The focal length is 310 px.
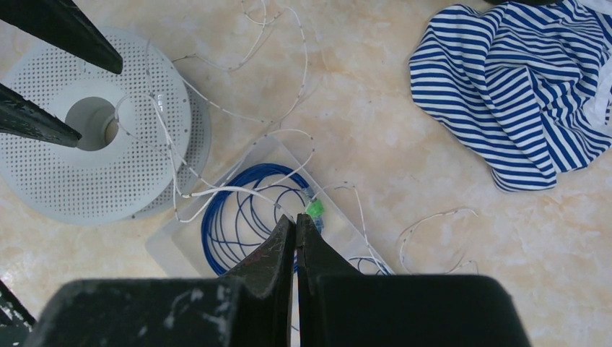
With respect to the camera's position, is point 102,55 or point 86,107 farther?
point 86,107

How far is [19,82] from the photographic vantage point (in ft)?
1.009

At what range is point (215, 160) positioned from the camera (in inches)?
14.53

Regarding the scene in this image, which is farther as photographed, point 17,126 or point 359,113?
point 359,113

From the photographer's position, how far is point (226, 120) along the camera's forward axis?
14.66 inches

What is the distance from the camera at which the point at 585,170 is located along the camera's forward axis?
0.367 meters

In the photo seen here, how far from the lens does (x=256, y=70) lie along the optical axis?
377mm

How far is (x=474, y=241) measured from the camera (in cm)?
36.2

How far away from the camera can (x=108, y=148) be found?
0.997ft

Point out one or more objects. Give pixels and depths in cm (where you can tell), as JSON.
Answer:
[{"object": "whitish wire", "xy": [216, 191]}, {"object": "pale spool", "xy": [94, 173], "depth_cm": 30.2}]

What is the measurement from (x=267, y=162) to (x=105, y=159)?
16.4 cm

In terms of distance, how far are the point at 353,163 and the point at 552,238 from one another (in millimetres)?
250

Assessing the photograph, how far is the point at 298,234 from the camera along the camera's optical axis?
0.371 ft

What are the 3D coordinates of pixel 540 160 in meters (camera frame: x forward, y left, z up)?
(0.325, -0.246, 0.016)

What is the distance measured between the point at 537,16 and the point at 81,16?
1.438 ft

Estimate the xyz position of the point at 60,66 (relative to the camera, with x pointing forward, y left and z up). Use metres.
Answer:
(0.309, 0.246, 0.109)

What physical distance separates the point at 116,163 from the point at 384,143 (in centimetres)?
28.7

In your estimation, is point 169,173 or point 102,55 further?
point 169,173
